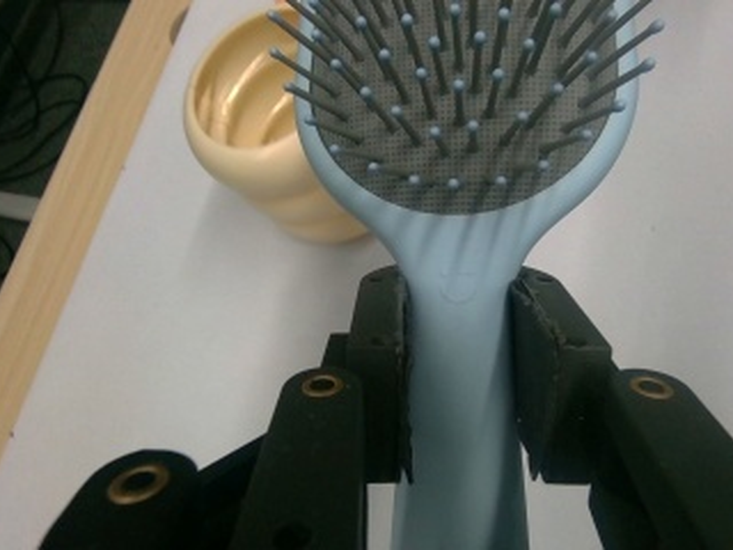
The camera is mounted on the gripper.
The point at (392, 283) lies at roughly 9.5 centimetres from the camera.
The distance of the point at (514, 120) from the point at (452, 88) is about 1.4 centimetres.
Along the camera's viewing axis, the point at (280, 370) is 30.3 centimetres out.
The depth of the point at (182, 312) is 33.8 centimetres.
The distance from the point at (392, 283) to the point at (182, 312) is 27.4 centimetres.
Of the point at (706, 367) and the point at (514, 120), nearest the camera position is the point at (514, 120).
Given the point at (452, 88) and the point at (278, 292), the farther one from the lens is the point at (278, 292).
